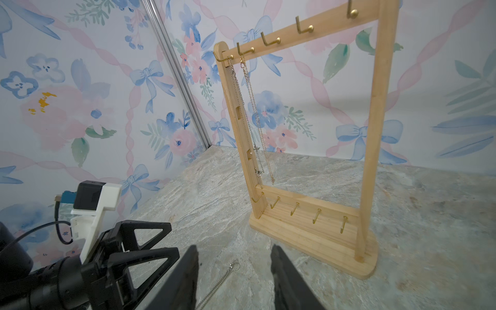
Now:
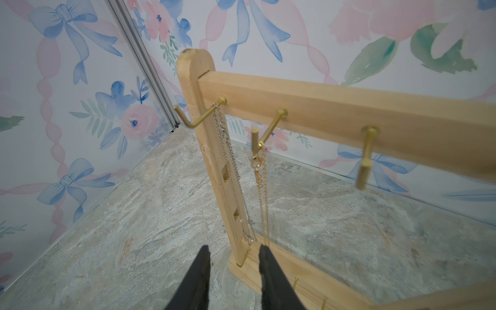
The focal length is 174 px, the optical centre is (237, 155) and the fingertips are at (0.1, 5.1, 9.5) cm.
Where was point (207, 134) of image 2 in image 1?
[227, 83]
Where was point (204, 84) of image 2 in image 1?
[225, 53]
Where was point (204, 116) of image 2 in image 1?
[225, 69]
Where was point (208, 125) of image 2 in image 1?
[227, 75]
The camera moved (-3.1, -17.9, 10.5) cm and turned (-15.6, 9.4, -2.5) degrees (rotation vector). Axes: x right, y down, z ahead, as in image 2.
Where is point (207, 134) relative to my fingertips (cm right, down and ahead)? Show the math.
In image 1: (227, 83)
Lens distortion: small, but non-square pixels can throw off triangulation
Estimated depth: about 14.0 cm
Right of the camera: about -2.4 cm
Down from the camera: about -1.5 cm
From the fingertips = (right, down, depth) - fingertips = (-2.4, -1.5, 14.0) - (0.1, 5.1, 9.5) = (-2.5, -6.6, 4.5) cm
Would the fingertips close on that exact spot? no
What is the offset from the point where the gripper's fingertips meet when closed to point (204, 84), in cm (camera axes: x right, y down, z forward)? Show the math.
In image 1: (225, 53)
Lens distortion: small, but non-square pixels can throw off triangulation
Estimated depth: about 11.4 cm
Right of the camera: about -2.1 cm
Down from the camera: about -4.3 cm
From the fingertips = (right, down, depth) - fingertips = (-2.1, -4.3, 11.4) - (0.1, 5.1, 9.5) = (-2.2, -9.4, 1.9) cm
Would the fingertips close on that exact spot? no
